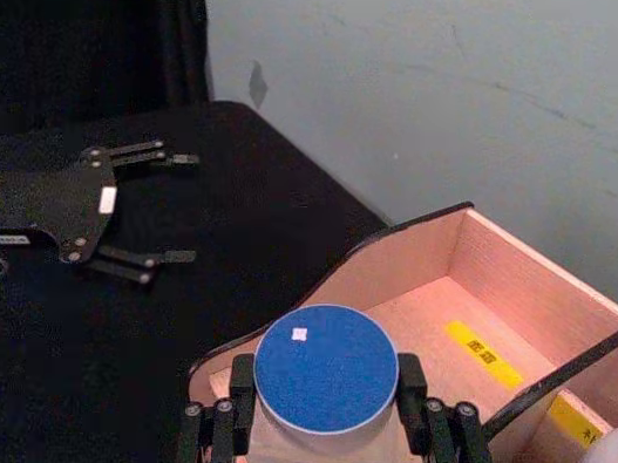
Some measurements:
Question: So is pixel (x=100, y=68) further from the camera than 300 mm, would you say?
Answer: Yes.

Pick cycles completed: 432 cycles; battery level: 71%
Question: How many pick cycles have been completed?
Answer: 432 cycles

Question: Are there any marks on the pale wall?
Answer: Yes, it has a dark grey patch and some faint scuffs or cracks.

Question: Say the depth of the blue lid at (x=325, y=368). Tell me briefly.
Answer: Maybe 149 mm.

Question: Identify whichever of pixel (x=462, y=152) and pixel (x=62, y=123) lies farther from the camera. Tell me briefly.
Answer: I think pixel (x=62, y=123).

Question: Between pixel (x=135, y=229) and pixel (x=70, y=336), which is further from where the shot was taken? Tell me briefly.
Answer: That would be pixel (x=135, y=229).

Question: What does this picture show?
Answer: A gripper is holding a round container with a blue top over a light wooden box, with another robot gripper over a black surface to the left.

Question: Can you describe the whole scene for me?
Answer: A black gripper holds a round, blue-topped container in front of an open, light-coloured wooden box with yellow labels. To the left, a second black gripper with two open fingers sits over a black surface. A pale, scuffed wall runs along the right, and dark fabric hangs at the upper left.

